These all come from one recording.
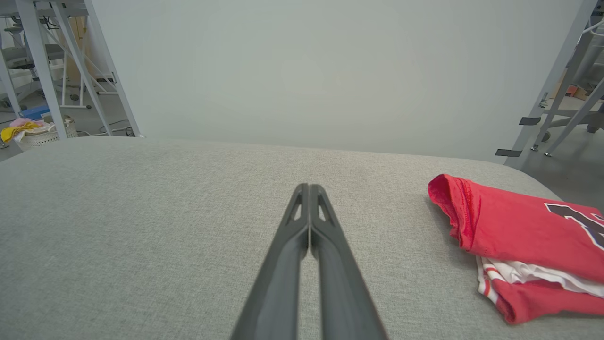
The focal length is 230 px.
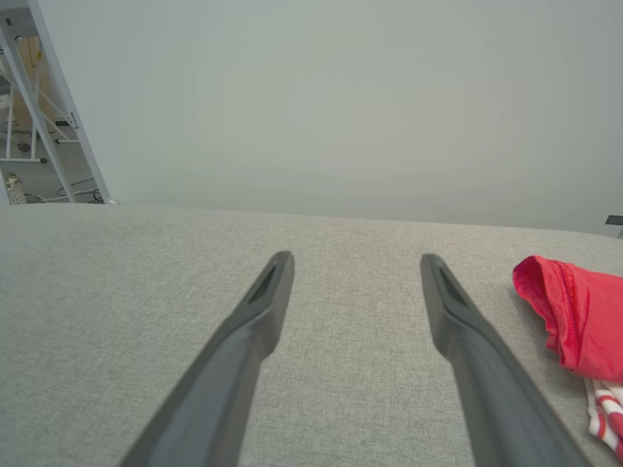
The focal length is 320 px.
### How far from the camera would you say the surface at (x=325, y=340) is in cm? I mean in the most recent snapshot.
25.0

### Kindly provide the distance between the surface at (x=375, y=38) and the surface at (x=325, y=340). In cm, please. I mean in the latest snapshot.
49.8

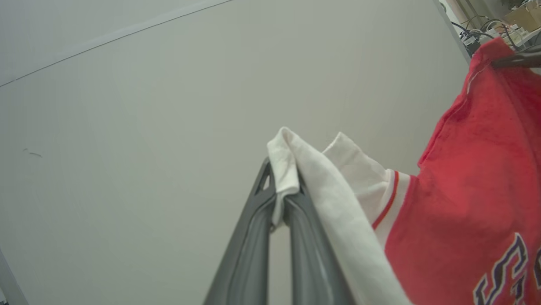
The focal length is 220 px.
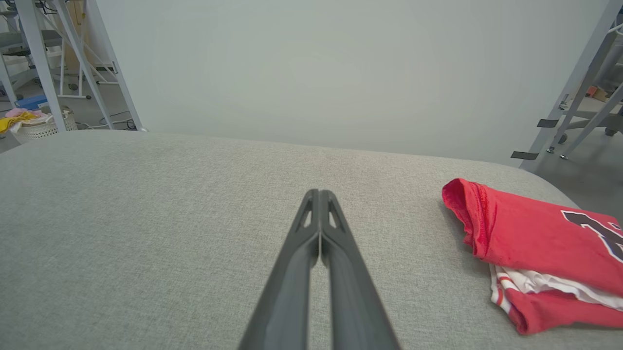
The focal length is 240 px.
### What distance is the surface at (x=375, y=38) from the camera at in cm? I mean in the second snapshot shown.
51.7

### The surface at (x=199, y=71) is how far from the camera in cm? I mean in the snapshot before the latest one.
44.3

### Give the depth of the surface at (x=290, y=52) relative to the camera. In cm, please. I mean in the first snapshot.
58.2

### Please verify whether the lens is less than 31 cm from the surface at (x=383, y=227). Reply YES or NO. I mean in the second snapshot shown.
NO.

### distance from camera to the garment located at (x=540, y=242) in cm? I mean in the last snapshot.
22.5

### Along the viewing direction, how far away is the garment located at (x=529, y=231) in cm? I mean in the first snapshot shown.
22.6

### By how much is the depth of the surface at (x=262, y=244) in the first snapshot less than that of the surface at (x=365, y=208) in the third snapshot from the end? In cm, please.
43.6

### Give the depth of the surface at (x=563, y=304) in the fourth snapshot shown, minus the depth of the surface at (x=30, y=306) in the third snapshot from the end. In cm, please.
-12.4

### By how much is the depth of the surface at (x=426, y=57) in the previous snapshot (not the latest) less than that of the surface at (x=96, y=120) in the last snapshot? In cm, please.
98.6

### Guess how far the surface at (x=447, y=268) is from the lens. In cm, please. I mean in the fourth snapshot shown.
23.5

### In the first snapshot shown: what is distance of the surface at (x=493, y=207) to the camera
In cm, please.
25.2

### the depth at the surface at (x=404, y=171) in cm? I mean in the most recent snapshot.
38.8

